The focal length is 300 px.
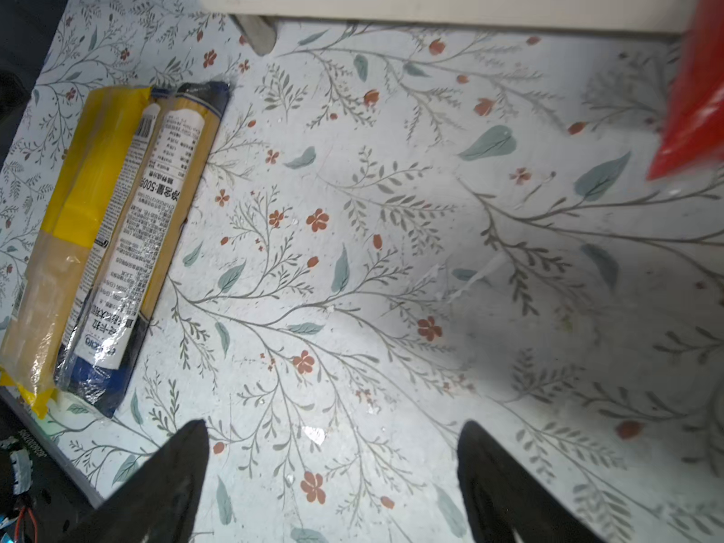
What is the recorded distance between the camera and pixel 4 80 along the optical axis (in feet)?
0.52

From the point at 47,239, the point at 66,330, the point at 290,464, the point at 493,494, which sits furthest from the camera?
the point at 47,239

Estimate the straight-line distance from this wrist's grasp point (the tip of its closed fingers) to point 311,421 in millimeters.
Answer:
123

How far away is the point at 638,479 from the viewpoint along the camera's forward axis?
162 mm

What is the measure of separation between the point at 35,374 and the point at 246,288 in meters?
0.21

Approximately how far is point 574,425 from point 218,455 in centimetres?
22.9

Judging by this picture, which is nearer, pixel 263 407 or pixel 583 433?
pixel 583 433

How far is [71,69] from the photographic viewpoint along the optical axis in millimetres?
332

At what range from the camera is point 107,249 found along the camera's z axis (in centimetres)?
23.9

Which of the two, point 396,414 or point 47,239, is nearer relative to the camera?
point 396,414

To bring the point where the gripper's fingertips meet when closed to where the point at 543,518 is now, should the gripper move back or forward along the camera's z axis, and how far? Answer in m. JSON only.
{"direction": "back", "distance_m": 0.031}

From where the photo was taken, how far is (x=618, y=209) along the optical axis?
0.584 ft

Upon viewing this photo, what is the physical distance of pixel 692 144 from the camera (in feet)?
0.37

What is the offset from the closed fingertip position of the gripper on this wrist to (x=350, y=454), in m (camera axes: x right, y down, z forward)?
(0.002, 0.061, 0.102)

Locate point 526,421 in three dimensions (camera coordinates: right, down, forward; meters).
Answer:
(0.088, 0.076, 0.176)

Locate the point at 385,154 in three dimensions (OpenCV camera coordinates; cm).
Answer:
(1.5, -7.8, 21.6)

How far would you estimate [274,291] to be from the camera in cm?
22.5

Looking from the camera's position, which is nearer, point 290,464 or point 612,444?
point 612,444

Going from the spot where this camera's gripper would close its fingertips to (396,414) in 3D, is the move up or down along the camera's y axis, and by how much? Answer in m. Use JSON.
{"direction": "down", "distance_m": 0.034}

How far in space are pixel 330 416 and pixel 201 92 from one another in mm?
258

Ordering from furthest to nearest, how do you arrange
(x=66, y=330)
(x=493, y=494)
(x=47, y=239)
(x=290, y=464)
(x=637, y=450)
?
1. (x=47, y=239)
2. (x=66, y=330)
3. (x=290, y=464)
4. (x=637, y=450)
5. (x=493, y=494)

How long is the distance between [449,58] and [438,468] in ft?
0.81

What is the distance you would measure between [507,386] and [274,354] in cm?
15.0

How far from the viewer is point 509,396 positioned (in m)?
0.18

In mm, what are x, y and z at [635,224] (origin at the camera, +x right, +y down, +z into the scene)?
(143, -23, 176)

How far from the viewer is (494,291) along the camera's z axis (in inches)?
7.40

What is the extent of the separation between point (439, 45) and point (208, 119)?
7.43 inches
